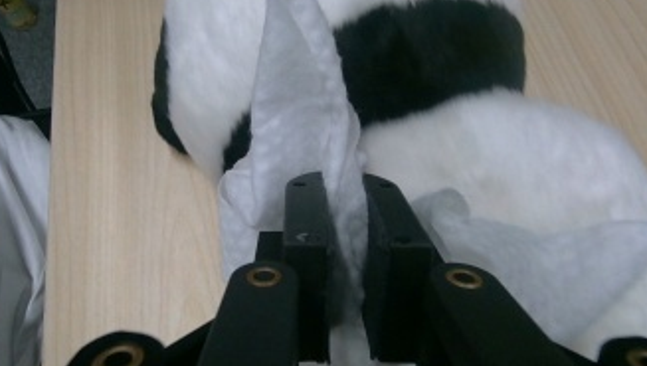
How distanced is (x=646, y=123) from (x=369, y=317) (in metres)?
0.252

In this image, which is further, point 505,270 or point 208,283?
point 208,283

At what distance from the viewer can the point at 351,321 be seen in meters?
0.090

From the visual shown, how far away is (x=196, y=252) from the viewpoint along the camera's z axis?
0.693ft

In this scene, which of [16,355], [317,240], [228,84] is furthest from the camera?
[16,355]

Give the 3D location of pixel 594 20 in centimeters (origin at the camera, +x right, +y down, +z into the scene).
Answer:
(17.3, -10.4, 28.5)

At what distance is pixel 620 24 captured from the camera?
11.20 inches

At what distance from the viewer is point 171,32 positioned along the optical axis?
147 mm

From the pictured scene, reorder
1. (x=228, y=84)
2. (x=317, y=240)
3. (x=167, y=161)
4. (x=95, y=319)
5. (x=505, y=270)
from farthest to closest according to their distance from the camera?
(x=167, y=161) → (x=95, y=319) → (x=228, y=84) → (x=505, y=270) → (x=317, y=240)

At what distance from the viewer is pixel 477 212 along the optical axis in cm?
11.3

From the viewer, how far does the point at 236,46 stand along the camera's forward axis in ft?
0.441

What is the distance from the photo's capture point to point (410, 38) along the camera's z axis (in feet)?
0.421

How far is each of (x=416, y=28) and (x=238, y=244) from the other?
3.20 inches

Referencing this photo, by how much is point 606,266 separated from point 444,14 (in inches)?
3.15

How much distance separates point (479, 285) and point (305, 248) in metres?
0.028

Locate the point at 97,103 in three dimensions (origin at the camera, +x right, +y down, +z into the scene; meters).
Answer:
(-0.131, -0.046, 0.240)

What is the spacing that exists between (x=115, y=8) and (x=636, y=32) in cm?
33.3

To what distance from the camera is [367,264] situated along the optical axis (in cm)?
8.8

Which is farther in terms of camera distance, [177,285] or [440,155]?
[177,285]

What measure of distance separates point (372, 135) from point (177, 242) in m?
0.136

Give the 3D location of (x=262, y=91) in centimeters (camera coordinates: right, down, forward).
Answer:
(-1.4, -2.1, 10.0)

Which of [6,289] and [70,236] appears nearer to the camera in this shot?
[70,236]

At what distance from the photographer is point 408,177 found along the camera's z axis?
11.7 centimetres
